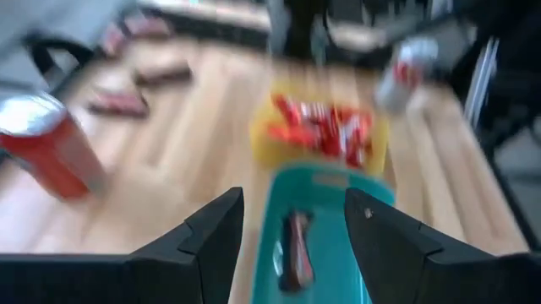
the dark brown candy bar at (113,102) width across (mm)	38
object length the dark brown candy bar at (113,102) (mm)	89
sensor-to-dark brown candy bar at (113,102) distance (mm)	420
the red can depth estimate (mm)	254
